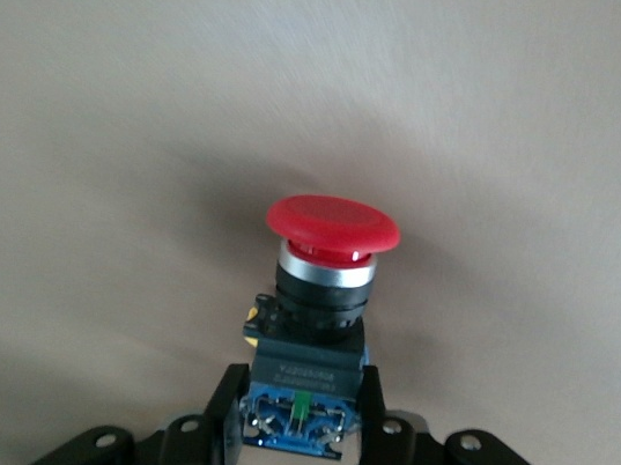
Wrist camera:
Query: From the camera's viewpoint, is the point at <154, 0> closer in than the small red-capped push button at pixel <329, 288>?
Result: No
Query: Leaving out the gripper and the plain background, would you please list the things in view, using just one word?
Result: Button
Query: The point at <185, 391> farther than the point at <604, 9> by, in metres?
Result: Approx. 0.044 m
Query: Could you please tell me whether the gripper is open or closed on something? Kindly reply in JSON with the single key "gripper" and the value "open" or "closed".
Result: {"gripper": "closed"}
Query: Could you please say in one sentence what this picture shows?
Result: A push button with a red mushroom-shaped cap, a silver collar and a black and blue body sits between the black fingers of a gripper, against a plain pale surface.
